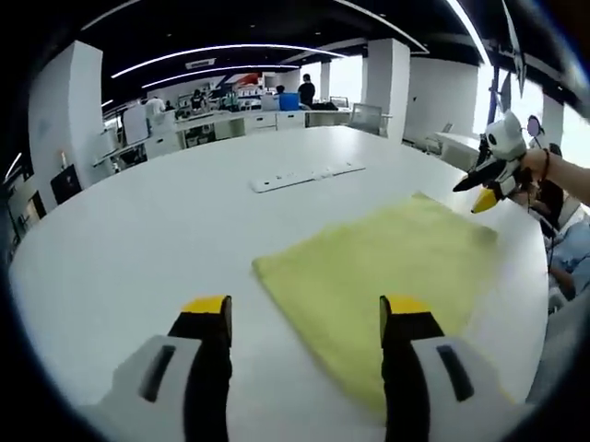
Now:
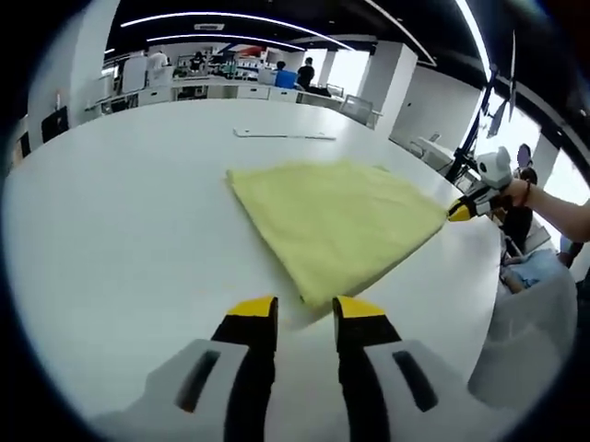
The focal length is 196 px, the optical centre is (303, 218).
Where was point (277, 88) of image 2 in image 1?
[283, 113]
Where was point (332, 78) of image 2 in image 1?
[333, 90]
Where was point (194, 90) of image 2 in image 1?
[201, 129]
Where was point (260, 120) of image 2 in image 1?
[277, 162]
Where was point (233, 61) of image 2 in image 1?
[233, 92]
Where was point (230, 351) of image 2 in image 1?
on the gripper
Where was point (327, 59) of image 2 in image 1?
[323, 71]
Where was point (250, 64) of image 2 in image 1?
[250, 93]
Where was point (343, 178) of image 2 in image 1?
[391, 230]
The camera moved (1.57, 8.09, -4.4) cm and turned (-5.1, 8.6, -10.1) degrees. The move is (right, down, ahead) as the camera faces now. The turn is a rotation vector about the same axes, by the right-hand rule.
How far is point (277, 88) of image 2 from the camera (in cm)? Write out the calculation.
Same point in image 1: (283, 113)
Lens distortion: too large to triangulate
Depth ≈ 197.5 cm
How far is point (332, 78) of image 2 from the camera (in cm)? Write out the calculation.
Same point in image 1: (333, 90)
Lens distortion: too large to triangulate
Depth ≈ 496.2 cm
